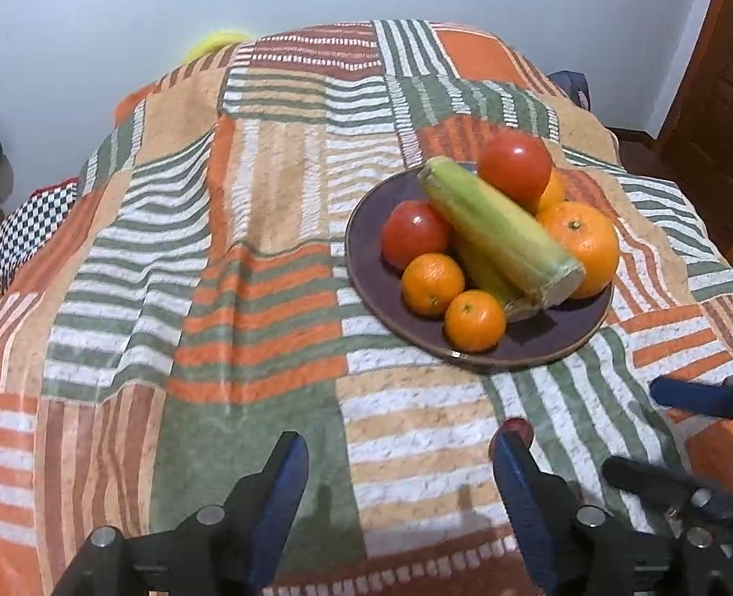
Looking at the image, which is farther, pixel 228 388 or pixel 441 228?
pixel 441 228

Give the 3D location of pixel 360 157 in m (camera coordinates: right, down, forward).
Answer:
(-0.008, -0.136, 0.363)

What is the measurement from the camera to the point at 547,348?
0.689ft

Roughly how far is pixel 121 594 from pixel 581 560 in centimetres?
9.3

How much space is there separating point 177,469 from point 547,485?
0.569 ft

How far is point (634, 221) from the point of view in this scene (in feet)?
0.96

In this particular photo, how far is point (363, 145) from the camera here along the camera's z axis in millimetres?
385

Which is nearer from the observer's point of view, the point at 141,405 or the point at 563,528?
the point at 563,528

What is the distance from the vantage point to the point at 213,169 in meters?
0.31

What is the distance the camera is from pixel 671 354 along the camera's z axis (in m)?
0.21

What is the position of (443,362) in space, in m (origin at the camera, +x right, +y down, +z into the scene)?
(0.043, 0.036, 0.216)

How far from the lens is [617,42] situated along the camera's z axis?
3.896 ft

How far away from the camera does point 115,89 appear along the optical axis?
0.92 meters

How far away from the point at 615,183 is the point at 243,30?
1135 millimetres

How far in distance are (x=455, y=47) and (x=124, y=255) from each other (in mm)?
539

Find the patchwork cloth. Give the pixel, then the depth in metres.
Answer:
(249, 286), 0.260 metres

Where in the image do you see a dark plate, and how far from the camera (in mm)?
(561, 337), 216 mm

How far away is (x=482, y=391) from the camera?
0.21m

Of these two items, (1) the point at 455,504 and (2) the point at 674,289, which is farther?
(2) the point at 674,289
